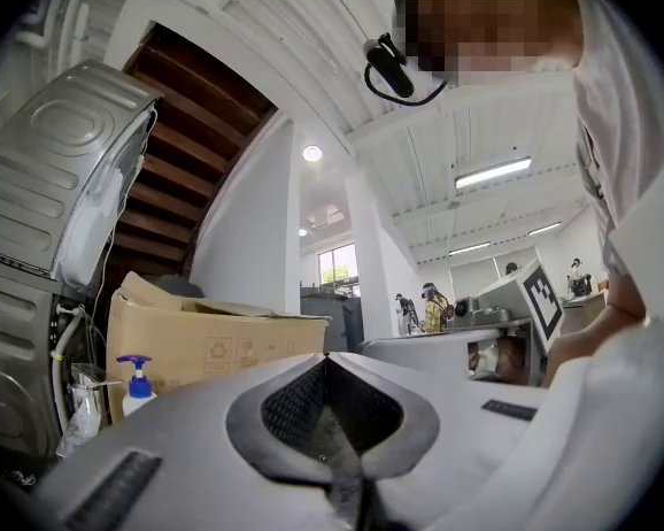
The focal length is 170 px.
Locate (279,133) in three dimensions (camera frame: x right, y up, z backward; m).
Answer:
(-0.477, 1.227, -1.340)

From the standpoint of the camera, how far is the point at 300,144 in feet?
3.98

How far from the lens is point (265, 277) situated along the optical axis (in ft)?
2.89

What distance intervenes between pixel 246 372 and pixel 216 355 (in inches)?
11.02

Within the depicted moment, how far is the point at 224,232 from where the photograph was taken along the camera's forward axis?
4.713 ft

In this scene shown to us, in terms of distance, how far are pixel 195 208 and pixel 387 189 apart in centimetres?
259.2

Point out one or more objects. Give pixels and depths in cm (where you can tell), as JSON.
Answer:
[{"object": "bottle", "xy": [133, 385]}, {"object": "cardboard box", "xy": [222, 344], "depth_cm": 27.7}]

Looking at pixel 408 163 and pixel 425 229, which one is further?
pixel 425 229

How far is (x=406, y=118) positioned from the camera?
1306 millimetres

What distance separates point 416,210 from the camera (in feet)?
9.84

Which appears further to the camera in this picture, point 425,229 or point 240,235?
point 425,229

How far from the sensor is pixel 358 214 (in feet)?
5.61

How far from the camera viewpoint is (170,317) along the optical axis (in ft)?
0.70

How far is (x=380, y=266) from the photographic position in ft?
4.79

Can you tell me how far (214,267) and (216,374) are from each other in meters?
1.46

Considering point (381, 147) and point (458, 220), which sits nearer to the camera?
point (381, 147)

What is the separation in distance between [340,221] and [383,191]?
834mm

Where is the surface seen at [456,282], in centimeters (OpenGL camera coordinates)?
(408.4, -55.2, -502.5)
